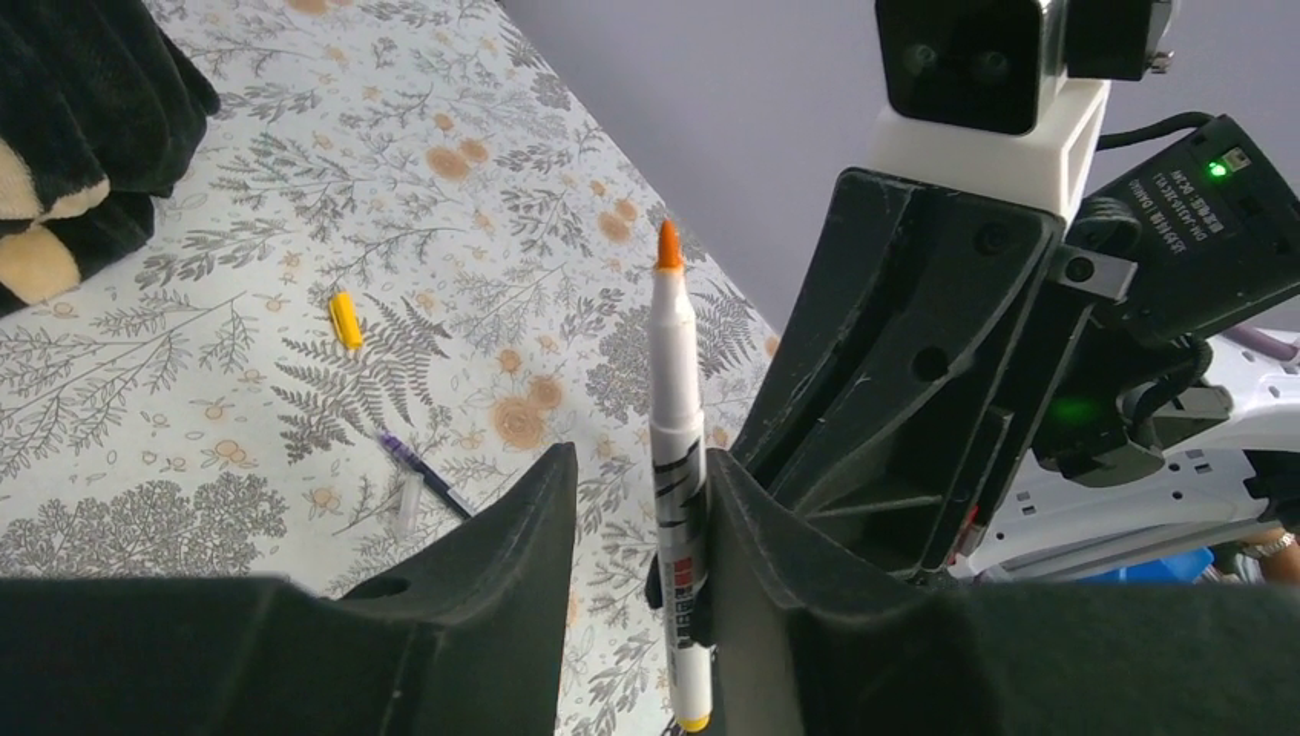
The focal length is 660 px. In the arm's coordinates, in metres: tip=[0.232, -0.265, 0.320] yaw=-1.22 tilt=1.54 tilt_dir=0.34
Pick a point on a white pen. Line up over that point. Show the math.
White pen: at (675, 361)
Spot straight below the gripper: (319, 704)
Error right in the picture ~ -0.021 m, ignoring height (the point only appears right of the landing spot because of the viewpoint)
Error up in the picture ~ -0.008 m, ignoring height (the point only appears above the landing spot because of the viewpoint)
Picture right, in the arm's axes = (cos(yaw), sin(yaw)) = (cos(-1.22), sin(-1.22)) = (0.344, -0.939)
Picture up, in the arm's axes = (-sin(yaw), cos(yaw)) = (0.939, 0.344)
Move = error right * picture right + error up * picture up = -0.021 * (0.344, -0.939) + (-0.008) * (0.939, 0.344) = (-0.015, 0.017) m
New position = tip + move = (0.232, -0.265) + (-0.015, 0.017) = (0.217, -0.248) m
Length of the move = sqrt((-0.015)**2 + 0.017**2) = 0.023 m
Lined up to begin with (within 0.02 m)? 0.023 >= 0.02, so no
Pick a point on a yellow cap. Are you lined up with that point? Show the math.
Yellow cap: at (341, 305)
Spot straight below the gripper: (319, 704)
Error right in the picture ~ -0.065 m, ignoring height (the point only appears right of the landing spot because of the viewpoint)
Error up in the picture ~ 0.248 m
Picture right, in the arm's axes = (cos(yaw), sin(yaw)) = (cos(-1.22), sin(-1.22)) = (0.344, -0.939)
Picture up, in the arm's axes = (-sin(yaw), cos(yaw)) = (0.939, 0.344)
Move = error right * picture right + error up * picture up = -0.065 * (0.344, -0.939) + 0.248 * (0.939, 0.344) = (0.211, 0.146) m
New position = tip + move = (0.232, -0.265) + (0.211, 0.146) = (0.443, -0.119) m
Length of the move = sqrt(0.211**2 + 0.146**2) = 0.257 m
Lined up (within 0.02 m)? 0.257 >= 0.02, so no
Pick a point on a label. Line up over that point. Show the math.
Label: at (1176, 210)
Spot straight below the gripper: (319, 704)
Error right in the picture ~ 0.129 m
Error up in the picture ~ 0.085 m
Picture right, in the arm's axes = (cos(yaw), sin(yaw)) = (cos(-1.22), sin(-1.22)) = (0.344, -0.939)
Picture up, in the arm's axes = (-sin(yaw), cos(yaw)) = (0.939, 0.344)
Move = error right * picture right + error up * picture up = 0.129 * (0.344, -0.939) + 0.085 * (0.939, 0.344) = (0.124, -0.092) m
New position = tip + move = (0.232, -0.265) + (0.124, -0.092) = (0.356, -0.357) m
Length of the move = sqrt(0.124**2 + (-0.092)**2) = 0.154 m
Lined up to begin with (within 0.02 m)? 0.154 >= 0.02, so no
